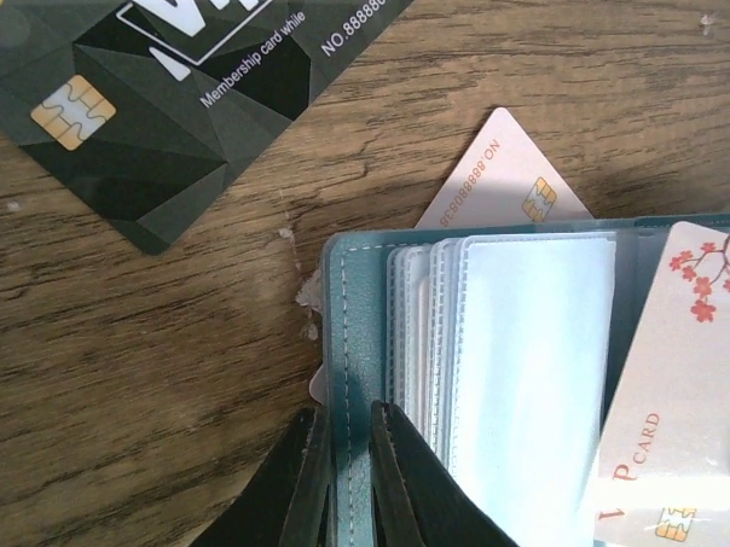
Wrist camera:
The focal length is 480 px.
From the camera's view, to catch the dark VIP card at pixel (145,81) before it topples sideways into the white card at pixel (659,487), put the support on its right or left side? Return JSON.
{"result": "right"}
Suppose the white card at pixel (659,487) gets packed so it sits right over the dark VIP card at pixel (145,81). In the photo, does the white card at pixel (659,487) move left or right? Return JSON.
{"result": "left"}
